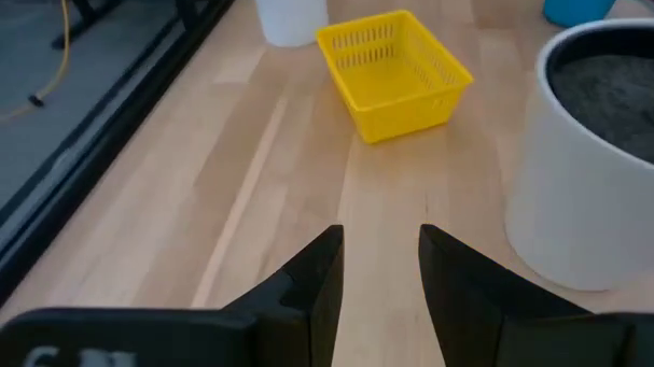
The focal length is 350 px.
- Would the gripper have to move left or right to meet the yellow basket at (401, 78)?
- Right.
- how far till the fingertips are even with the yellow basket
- 33.4 centimeters.
